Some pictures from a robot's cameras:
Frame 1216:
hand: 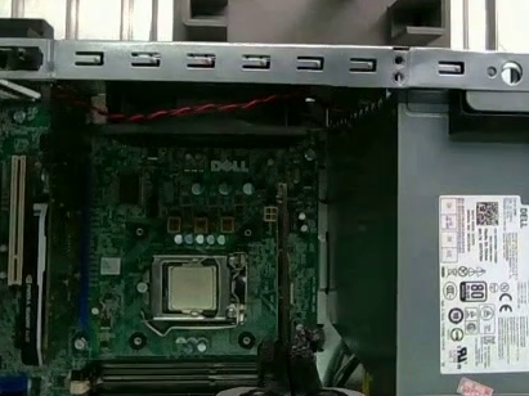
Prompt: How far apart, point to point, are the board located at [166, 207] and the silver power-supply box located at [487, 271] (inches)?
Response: 8.3

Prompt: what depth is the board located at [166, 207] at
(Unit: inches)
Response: 14.0

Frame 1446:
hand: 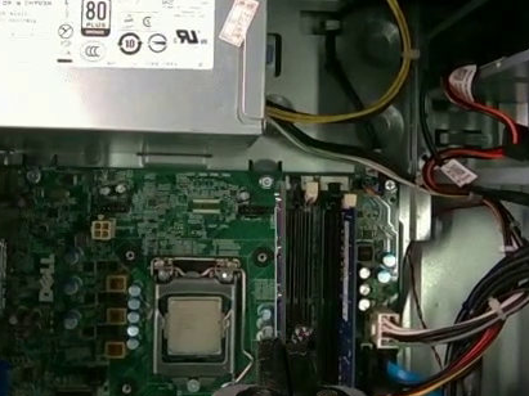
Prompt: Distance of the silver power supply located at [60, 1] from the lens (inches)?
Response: 5.8

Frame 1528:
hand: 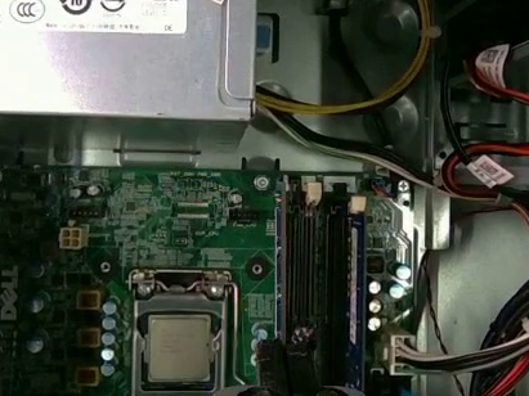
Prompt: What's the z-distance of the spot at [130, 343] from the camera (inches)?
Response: 10.0

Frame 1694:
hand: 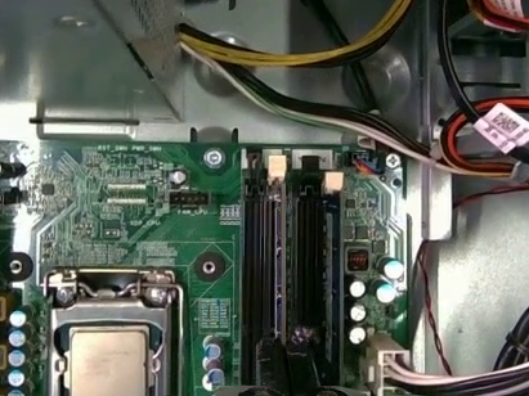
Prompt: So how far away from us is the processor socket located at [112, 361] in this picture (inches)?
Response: 7.8

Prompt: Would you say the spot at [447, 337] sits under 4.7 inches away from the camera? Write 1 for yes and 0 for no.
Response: 0

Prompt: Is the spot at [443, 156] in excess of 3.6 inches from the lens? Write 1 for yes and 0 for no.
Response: 1

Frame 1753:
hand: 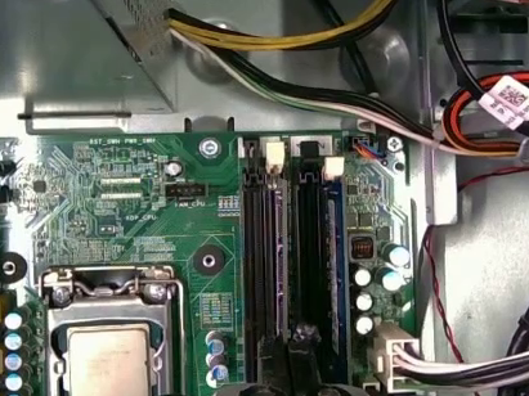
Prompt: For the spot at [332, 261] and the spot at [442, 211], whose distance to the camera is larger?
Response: spot at [442, 211]

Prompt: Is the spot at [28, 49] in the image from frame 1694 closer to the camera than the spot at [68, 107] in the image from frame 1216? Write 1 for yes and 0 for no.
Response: 1

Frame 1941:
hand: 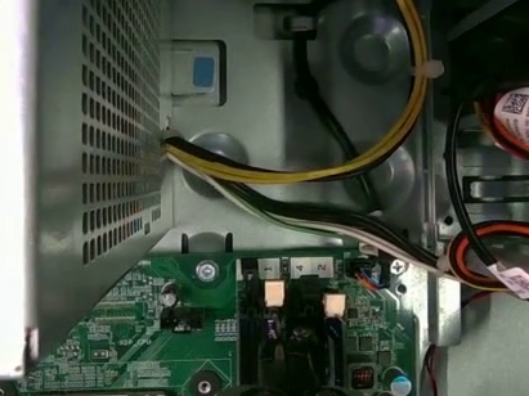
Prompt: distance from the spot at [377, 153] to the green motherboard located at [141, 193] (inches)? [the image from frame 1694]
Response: 3.8

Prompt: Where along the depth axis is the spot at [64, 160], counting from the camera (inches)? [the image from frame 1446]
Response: 11.4

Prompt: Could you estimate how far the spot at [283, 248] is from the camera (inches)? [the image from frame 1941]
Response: 8.0

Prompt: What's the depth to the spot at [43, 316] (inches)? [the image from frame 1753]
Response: 7.6

